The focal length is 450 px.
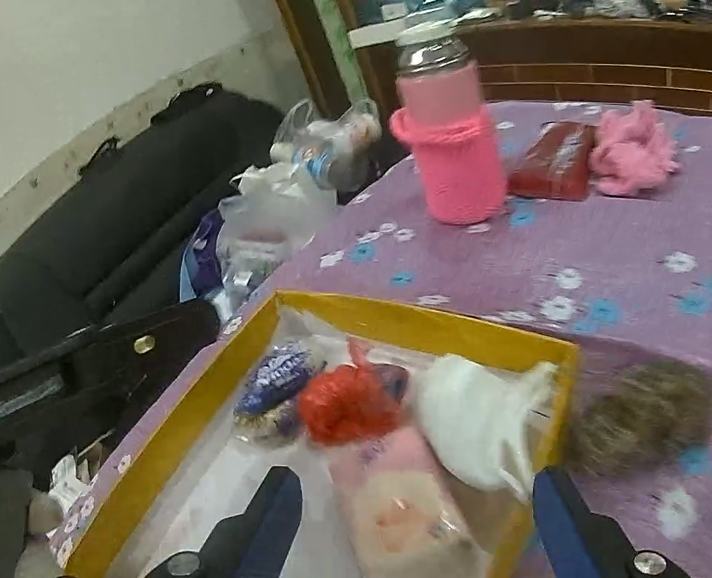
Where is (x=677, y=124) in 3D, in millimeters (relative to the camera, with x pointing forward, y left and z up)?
(435, -385, 225)

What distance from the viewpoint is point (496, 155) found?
382mm

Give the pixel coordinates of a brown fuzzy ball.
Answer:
(648, 419)

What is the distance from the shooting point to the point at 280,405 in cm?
28.7

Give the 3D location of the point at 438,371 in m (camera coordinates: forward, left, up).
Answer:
(0.233, -0.043, -0.043)

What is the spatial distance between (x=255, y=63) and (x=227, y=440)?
1.612 metres

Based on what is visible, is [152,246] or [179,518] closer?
[179,518]

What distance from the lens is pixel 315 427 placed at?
0.261 metres

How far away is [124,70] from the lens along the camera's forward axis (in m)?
1.194

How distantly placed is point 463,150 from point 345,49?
4.378 feet

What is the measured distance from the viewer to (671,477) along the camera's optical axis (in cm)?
17.3

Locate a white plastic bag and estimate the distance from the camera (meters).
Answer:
[483,422], 0.200 meters

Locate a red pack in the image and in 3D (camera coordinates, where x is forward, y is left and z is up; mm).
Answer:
(553, 162), at (416, -193, 134)

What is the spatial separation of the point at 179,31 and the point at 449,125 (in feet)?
4.640

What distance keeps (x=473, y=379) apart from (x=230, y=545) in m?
0.162

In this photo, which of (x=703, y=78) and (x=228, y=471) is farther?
(x=703, y=78)

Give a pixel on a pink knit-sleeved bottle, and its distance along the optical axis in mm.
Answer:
(457, 140), 348 mm

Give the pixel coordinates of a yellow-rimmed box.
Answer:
[409, 316]

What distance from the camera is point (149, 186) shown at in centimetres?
110.5

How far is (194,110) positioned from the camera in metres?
1.247

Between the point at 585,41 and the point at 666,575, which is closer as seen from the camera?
the point at 666,575

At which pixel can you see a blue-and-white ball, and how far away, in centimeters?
(277,375), 29.4 centimeters

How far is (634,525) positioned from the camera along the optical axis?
0.164m
